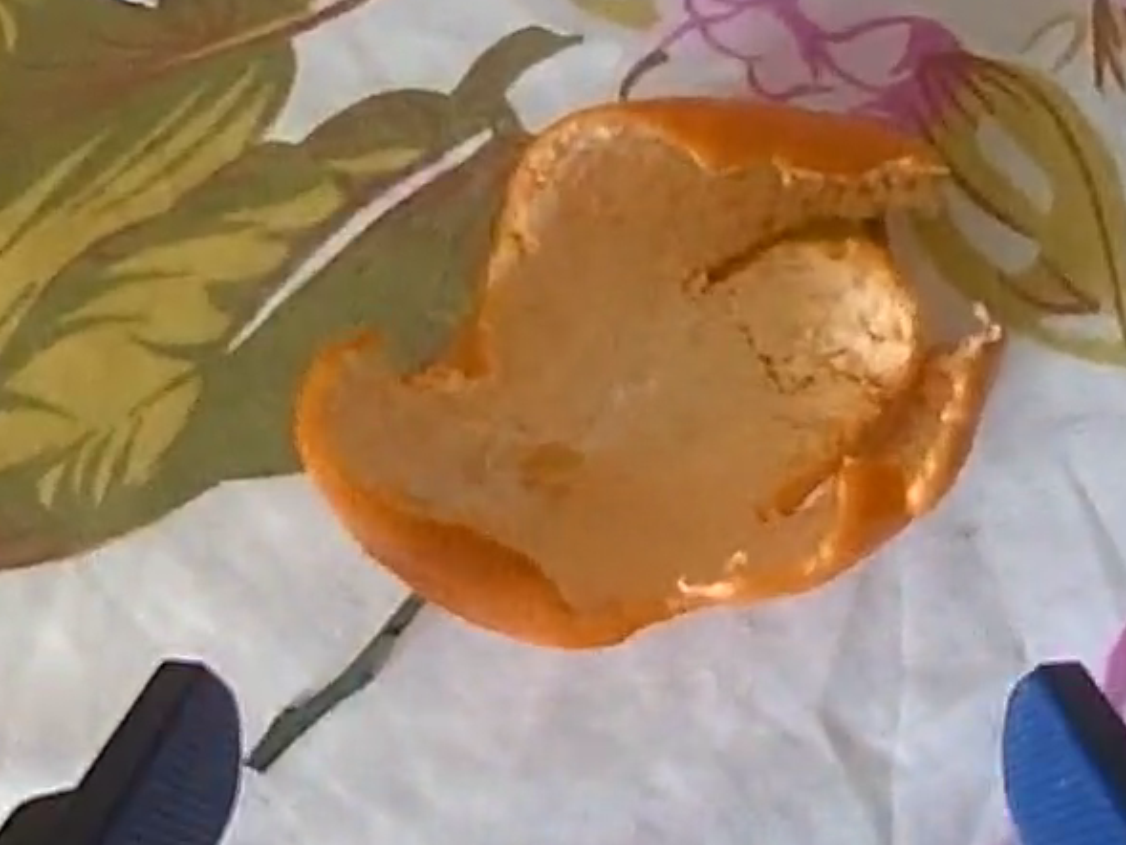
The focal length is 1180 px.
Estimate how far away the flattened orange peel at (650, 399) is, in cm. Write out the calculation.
Actual span ≈ 5.8 cm
Endpoints: (557, 124), (722, 607)
Span in pixels = √((722 − 557)² + (607 − 124)²) = 510 px
Depth = focal length × actual span / span in pixels = 1180 × 5.8 / 510 = 13.4 cm
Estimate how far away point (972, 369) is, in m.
0.139
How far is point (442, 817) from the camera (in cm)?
13.8
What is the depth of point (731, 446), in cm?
13.2
